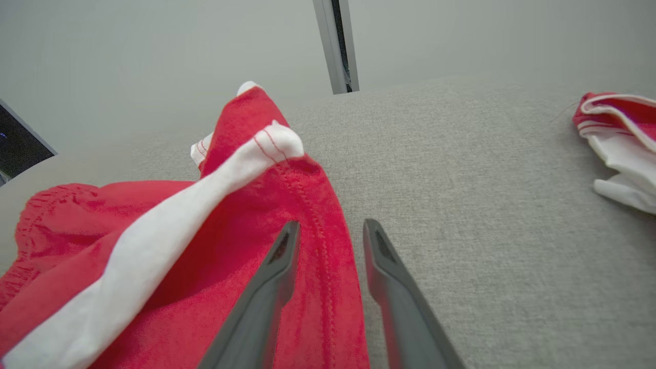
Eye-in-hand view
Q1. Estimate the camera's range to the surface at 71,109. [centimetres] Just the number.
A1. 62.2

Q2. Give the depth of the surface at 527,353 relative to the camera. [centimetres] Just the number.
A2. 9.6

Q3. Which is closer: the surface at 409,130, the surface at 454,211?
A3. surface at 454,211

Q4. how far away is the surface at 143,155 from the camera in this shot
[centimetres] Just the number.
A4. 28.5

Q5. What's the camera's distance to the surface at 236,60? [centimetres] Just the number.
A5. 52.3

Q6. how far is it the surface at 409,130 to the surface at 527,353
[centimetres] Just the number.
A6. 16.7

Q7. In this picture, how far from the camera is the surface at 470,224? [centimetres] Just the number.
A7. 13.9

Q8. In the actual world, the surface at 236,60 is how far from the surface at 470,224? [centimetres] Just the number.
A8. 55.1

